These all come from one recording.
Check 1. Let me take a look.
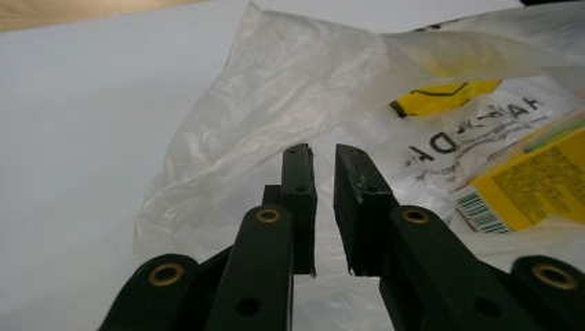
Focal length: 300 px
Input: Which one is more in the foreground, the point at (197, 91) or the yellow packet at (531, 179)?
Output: the yellow packet at (531, 179)
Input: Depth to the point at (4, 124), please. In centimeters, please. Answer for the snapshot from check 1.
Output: roughly 15.2 cm
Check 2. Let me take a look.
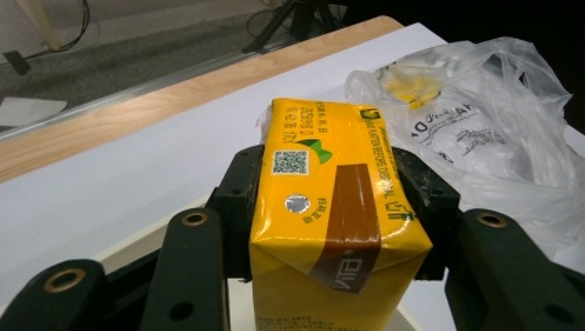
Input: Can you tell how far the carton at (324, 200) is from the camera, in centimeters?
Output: roughly 7.4 cm
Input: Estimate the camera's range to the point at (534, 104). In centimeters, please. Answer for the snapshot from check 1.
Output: roughly 25.6 cm
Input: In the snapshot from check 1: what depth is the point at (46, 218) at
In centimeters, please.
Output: roughly 13.8 cm
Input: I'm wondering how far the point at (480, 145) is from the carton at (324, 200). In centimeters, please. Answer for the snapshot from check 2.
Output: roughly 43.0 cm
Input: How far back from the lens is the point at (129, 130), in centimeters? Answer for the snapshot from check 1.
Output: roughly 16.5 cm
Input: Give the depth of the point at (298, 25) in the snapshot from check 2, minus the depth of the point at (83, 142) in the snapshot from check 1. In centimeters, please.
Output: 151.8 cm
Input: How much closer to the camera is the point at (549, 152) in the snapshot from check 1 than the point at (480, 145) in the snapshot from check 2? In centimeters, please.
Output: 28.1 cm
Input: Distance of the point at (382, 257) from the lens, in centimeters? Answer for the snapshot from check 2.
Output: roughly 6.8 cm
